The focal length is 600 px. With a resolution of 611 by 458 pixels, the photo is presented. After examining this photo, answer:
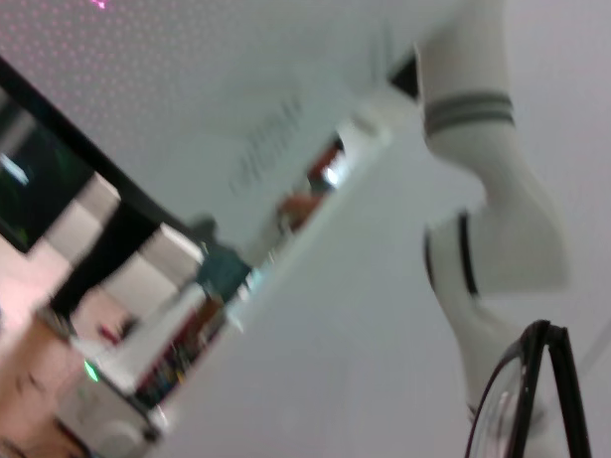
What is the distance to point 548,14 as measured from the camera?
82.8 centimetres

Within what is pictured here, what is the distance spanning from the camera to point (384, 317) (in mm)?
788

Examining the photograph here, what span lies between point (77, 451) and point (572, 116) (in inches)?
62.31

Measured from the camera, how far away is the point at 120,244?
2198 millimetres

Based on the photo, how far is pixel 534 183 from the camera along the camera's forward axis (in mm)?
422

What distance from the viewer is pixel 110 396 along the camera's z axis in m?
1.71

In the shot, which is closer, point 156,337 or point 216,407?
point 216,407

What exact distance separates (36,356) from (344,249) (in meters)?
1.56

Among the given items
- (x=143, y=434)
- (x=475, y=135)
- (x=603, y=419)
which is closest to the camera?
(x=475, y=135)

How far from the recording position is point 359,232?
81.6 centimetres

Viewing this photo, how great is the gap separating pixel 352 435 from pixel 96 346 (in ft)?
4.99

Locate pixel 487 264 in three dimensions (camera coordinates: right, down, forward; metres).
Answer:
(0.130, 0.026, 0.430)

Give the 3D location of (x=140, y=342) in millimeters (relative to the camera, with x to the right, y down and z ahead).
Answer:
(-474, 326, 1746)

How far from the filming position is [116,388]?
169.4 centimetres

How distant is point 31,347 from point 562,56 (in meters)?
1.86

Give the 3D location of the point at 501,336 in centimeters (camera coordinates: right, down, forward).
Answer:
(14.1, 7.7, 43.4)

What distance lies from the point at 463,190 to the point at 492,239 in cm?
38.3

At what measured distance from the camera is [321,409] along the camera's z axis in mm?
782

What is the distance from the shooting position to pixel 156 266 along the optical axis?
2.76 m

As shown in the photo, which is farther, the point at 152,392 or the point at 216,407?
the point at 152,392

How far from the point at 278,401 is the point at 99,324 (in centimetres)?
178.1

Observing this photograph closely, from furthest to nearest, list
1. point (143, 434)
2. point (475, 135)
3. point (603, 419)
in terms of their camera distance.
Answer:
point (143, 434)
point (603, 419)
point (475, 135)

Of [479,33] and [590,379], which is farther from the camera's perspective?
[590,379]
